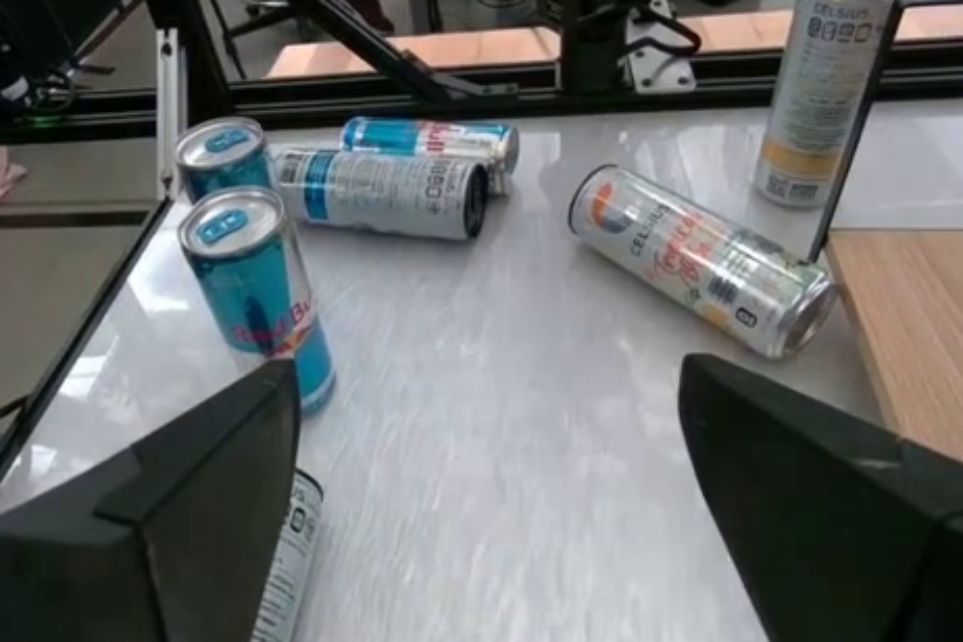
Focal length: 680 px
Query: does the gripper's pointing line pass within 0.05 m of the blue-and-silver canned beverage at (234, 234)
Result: No
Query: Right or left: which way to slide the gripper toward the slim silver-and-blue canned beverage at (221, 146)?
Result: Left, as far as I can tell.
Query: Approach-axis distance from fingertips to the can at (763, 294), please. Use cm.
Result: That'd be 23.8 cm.
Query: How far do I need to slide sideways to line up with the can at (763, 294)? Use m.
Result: Close to 0.170 m right.
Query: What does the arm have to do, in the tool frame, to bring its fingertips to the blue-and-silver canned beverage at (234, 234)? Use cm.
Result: Move 10.0 cm left, 3.5 cm down and 20.8 cm forward.
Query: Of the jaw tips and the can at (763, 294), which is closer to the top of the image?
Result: The can at (763, 294) is closer to the top edge than the jaw tips.
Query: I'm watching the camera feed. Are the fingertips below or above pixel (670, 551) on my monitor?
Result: In the image, the fingertips are above pixel (670, 551).
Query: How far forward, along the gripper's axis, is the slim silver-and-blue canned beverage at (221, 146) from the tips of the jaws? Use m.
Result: About 0.283 m along the axis.
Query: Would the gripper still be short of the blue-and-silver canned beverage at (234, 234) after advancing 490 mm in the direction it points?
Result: No
